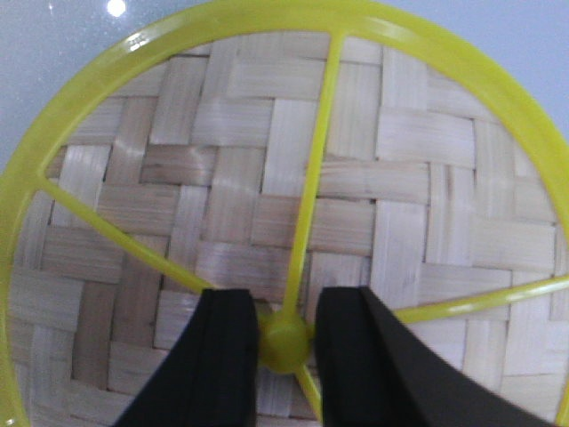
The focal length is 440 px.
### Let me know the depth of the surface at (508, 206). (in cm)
I'd say 14 centimetres.

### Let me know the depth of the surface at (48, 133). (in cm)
I'd say 15 centimetres.

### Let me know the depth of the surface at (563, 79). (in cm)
I'd say 17 centimetres.

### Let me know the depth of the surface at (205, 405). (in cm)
I'd say 7 centimetres.

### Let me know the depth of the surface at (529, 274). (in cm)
I'd say 14 centimetres.

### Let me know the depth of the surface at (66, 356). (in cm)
I'd say 14 centimetres.

